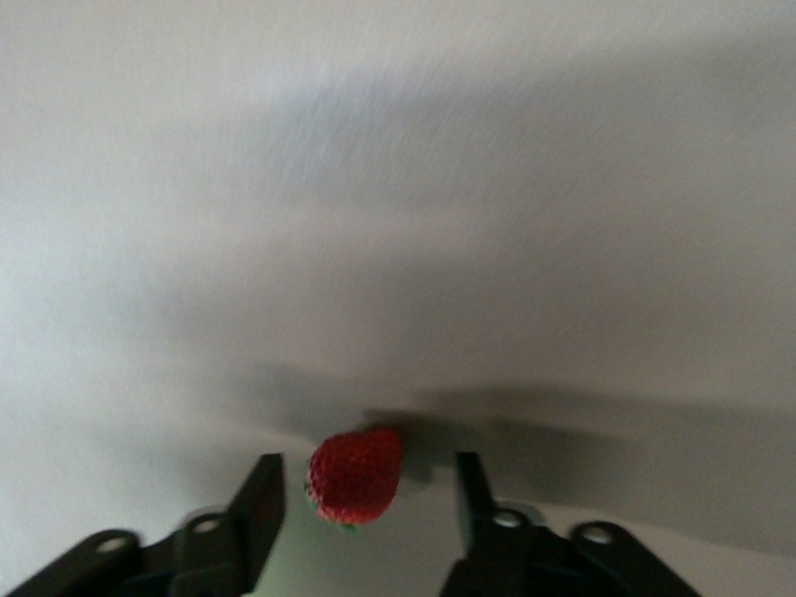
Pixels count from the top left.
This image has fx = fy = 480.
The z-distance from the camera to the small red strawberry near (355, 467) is 146 millimetres.
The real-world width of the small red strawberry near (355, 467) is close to 29 millimetres.
